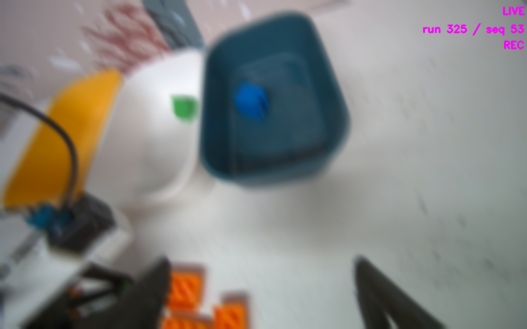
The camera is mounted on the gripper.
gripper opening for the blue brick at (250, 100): 5 centimetres
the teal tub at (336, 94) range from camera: 19 centimetres
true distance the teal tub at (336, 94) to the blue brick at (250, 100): 12 centimetres
